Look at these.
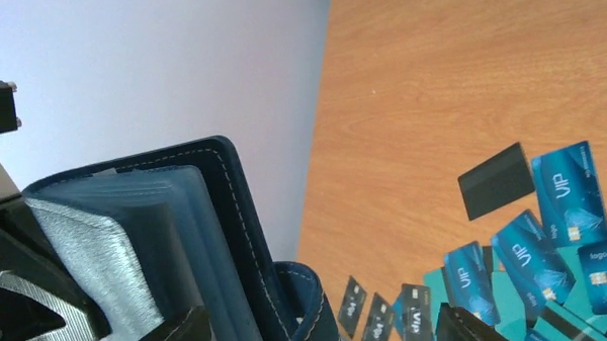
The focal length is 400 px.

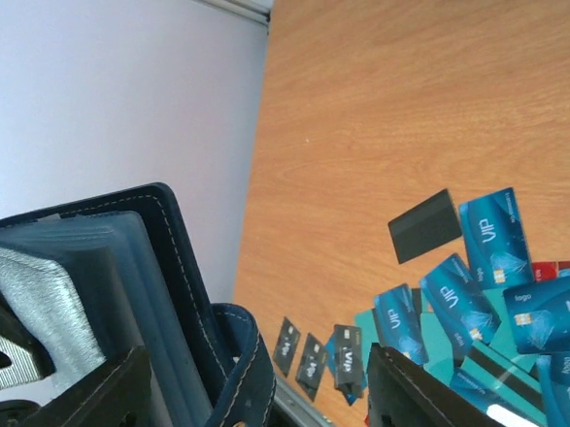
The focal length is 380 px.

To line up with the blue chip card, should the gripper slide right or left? right
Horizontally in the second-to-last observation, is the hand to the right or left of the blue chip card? left
